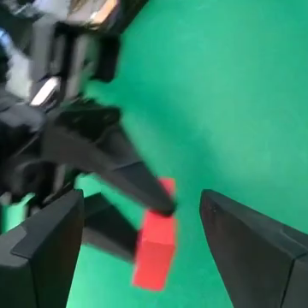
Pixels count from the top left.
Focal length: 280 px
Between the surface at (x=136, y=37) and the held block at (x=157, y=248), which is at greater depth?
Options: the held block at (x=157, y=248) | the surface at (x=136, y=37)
the surface at (x=136, y=37)

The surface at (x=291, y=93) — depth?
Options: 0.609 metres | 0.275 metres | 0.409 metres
0.275 metres

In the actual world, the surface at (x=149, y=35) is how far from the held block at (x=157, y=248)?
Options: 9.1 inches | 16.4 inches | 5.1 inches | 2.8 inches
16.4 inches

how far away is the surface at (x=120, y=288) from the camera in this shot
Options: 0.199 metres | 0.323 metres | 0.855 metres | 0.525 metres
0.323 metres

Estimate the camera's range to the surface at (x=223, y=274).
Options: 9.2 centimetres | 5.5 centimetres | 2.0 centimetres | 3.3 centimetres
9.2 centimetres

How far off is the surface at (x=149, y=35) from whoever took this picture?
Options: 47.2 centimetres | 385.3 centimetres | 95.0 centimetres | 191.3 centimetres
47.2 centimetres

